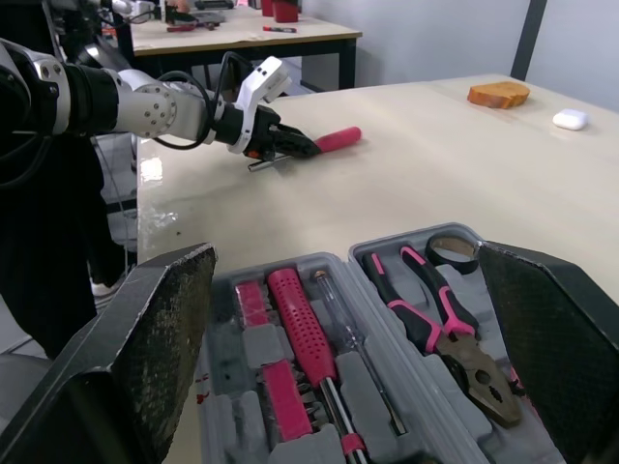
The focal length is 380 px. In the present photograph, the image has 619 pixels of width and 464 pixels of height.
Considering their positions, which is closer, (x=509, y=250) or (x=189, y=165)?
(x=509, y=250)

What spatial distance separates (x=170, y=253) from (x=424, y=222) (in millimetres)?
325

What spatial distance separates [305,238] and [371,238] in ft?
0.205

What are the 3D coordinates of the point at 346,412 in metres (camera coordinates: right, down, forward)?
(0.020, 0.101, 0.209)

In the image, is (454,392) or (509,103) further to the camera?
(509,103)

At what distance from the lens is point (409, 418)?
206mm

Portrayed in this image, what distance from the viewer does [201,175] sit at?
1.513 ft

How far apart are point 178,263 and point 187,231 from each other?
31.1cm

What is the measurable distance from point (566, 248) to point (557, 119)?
35.7 centimetres

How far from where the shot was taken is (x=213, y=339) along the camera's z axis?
0.256 meters

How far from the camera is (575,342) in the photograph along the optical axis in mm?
64

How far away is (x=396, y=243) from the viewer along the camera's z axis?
1.035ft

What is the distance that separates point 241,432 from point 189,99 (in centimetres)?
33.6

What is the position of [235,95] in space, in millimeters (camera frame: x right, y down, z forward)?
(-96, -172, 479)

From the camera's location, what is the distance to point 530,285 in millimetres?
77

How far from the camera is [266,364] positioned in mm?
232

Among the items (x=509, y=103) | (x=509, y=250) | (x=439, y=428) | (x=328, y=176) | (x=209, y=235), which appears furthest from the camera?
(x=509, y=103)

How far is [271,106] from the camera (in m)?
0.667

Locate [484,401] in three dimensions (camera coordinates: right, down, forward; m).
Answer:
(0.096, 0.095, 0.208)

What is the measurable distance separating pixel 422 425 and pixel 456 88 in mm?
744

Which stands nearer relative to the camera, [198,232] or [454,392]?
[454,392]

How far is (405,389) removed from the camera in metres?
0.216

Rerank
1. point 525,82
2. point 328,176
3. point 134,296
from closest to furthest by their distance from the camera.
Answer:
point 134,296, point 328,176, point 525,82
